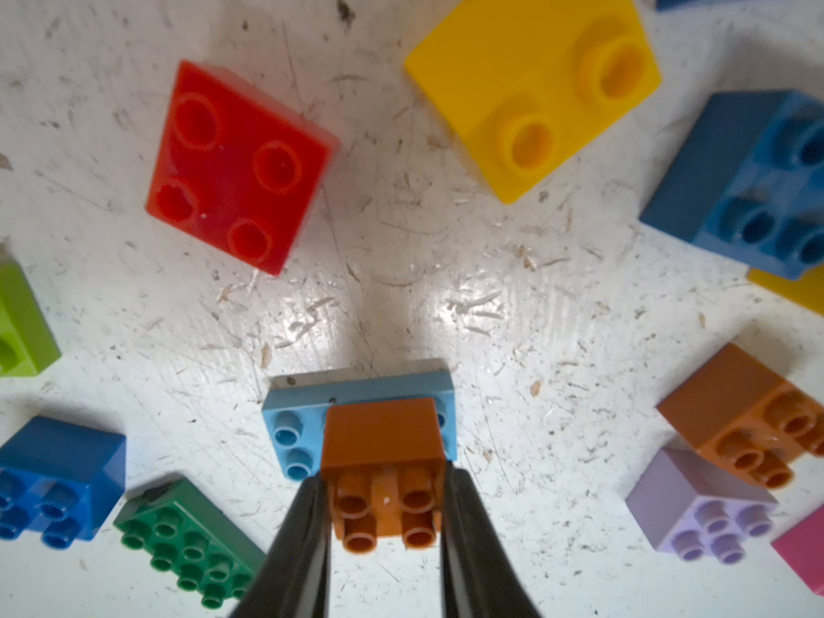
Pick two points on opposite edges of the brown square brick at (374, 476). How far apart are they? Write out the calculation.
Real size: about 3.0 cm
Opposite edges: (324, 481), (444, 470)
Size in pixels = sqrt((444 - 324)^2 + (481 - 470)^2) = 121 px
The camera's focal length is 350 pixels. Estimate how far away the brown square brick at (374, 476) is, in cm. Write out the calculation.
Depth = focal length * real size / size in pixels = 350 * 3.0 / 121 = 8.7 cm
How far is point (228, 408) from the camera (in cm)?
12.8
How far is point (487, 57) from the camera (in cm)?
6.5
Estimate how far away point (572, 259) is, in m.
0.109
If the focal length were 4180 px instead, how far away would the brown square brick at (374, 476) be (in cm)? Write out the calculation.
Depth = focal length * real size / size in pixels = 4180 * 3.0 / 121 = 103.6 cm
